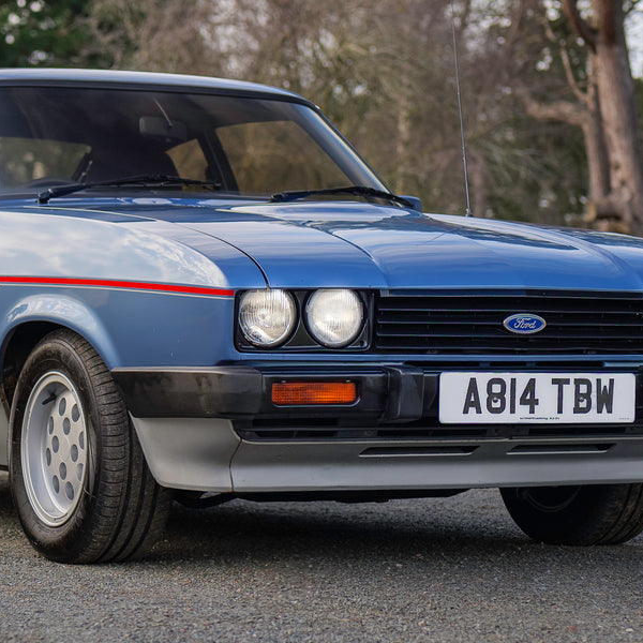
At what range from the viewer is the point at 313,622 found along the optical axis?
4315 mm

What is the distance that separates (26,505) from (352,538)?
4.03ft

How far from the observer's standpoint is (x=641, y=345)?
17.5ft

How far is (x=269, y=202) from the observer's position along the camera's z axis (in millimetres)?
6076

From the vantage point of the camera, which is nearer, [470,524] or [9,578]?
[9,578]

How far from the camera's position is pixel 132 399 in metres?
4.87

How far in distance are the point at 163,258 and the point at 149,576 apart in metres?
0.94

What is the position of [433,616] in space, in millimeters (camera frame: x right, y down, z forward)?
(289, 766, 4436)

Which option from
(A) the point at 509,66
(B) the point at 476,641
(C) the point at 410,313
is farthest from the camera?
(A) the point at 509,66

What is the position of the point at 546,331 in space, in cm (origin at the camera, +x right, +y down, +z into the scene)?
(67, 3, 510)

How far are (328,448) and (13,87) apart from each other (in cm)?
228

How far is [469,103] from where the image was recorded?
2897 cm

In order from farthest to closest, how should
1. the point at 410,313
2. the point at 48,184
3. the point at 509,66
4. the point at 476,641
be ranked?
the point at 509,66
the point at 48,184
the point at 410,313
the point at 476,641

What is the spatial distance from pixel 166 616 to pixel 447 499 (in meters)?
3.35

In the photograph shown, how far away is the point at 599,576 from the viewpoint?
5201 millimetres

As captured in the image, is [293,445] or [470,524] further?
[470,524]

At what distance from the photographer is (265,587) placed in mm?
4827

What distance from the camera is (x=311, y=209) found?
5.85 m

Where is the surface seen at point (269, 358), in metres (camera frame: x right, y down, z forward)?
(-0.15, 0.10, 4.73)

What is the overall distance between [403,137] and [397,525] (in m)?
22.1

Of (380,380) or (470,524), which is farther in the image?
(470,524)

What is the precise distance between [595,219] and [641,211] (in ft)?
3.28

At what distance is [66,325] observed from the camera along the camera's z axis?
514 centimetres
